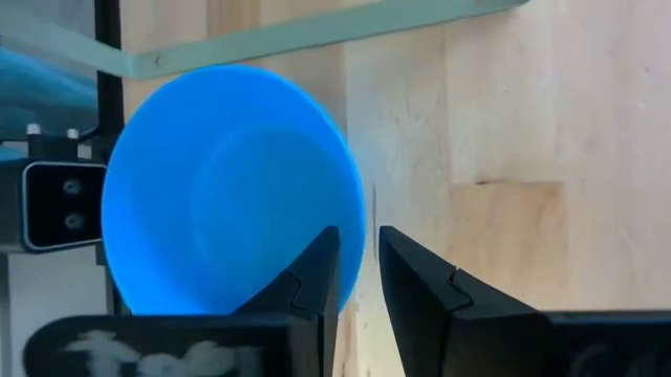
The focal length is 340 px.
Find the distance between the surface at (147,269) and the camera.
13.9 cm.
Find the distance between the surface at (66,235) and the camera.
17.3 cm.
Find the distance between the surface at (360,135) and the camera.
16.2 cm.
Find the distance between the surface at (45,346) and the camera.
3.3 cm.
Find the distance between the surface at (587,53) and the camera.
13.2 cm.
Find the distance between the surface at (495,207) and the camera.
14.3 cm.
